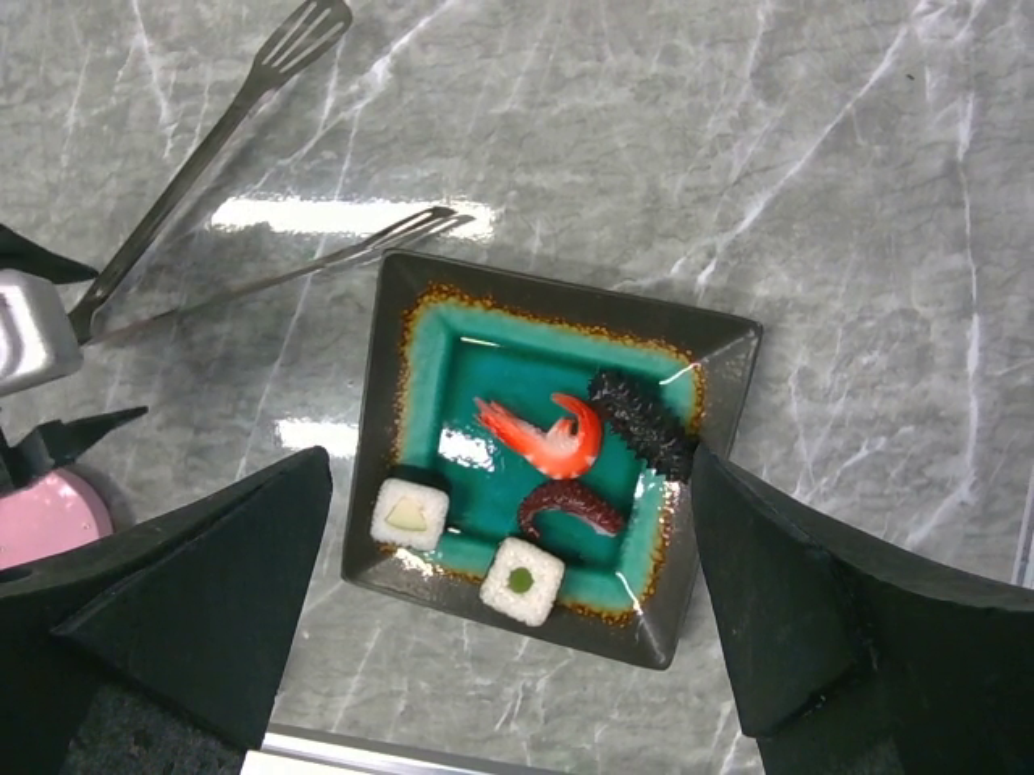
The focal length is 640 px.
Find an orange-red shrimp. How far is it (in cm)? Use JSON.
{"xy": [551, 431], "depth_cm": 35.8}
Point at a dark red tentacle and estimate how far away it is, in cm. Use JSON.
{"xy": [569, 509], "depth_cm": 35.7}
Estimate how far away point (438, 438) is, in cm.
37.8
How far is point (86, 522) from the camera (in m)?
0.439
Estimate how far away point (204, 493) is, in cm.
42.6
